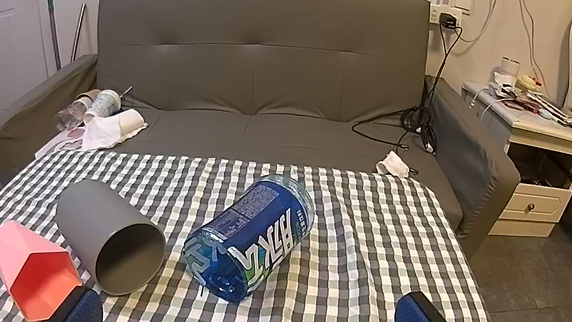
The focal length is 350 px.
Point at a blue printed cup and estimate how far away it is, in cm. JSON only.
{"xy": [251, 243], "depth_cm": 25.6}
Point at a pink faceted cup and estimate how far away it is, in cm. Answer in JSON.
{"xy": [31, 266], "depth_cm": 22.7}
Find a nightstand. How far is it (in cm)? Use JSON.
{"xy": [531, 160], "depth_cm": 105.5}
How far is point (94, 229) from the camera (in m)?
0.253
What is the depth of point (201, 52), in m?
1.097
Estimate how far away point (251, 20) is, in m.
1.041
